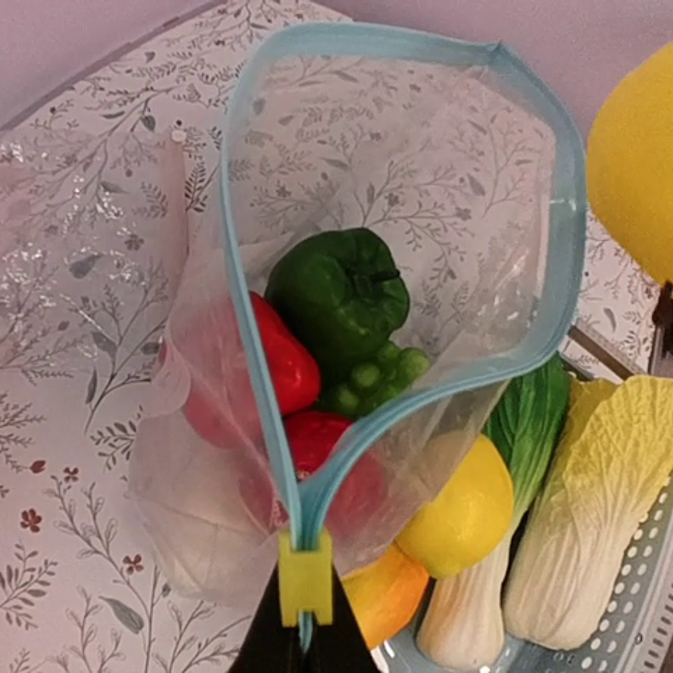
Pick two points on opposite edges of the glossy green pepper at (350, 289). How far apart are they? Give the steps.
Actual size ≈ 6.4 cm
Edge pixels: (292, 330), (393, 261)
Apparent size = √((393 − 292)² + (330 − 261)²) = 122 px
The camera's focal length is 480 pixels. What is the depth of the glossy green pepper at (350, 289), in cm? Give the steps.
Depth = focal length × actual size / apparent size = 480 × 6.4 / 122 = 25.2 cm
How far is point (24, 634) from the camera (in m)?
0.243
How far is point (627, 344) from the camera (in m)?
0.418
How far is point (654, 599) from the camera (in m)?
0.303
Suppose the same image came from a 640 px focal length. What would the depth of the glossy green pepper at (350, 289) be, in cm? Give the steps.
Depth = focal length × actual size / apparent size = 640 × 6.4 / 122 = 33.6 cm
